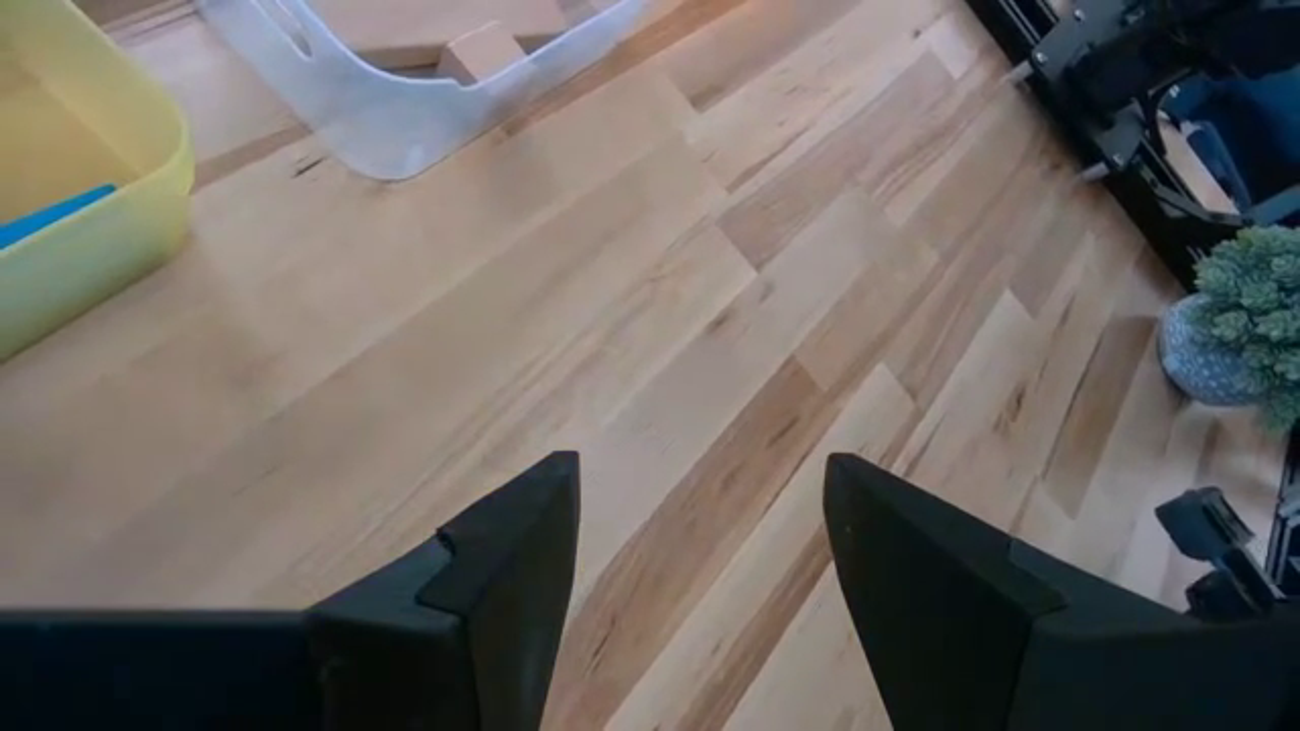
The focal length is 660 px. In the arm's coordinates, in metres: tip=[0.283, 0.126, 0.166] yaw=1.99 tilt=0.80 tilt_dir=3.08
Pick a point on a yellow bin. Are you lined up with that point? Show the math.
Yellow bin: pixel (92, 122)
Going straight down, the gripper lands at: (489, 554)
Error right in the image ≈ -0.159 m
Error up in the image ≈ 0.146 m
Image right, in the arm's axes = (cos(yaw), sin(yaw)) = (cos(1.99), sin(1.99)) = (-0.407, 0.913)
Image up, in the arm's axes = (-sin(yaw), cos(yaw)) = (-0.913, -0.407)
Move = error right * image right + error up * image up = -0.159 * (-0.407, 0.913) + 0.146 * (-0.913, -0.407) = (-0.069, -0.205) m
Target = tip + move = (0.283, 0.126) + (-0.069, -0.205) = (0.214, -0.079) m
Length of the move = sqrt((-0.069)^2 + (-0.205)^2) = 0.216 m
Lined up (within 0.02 m)? 0.216 >= 0.02, so no
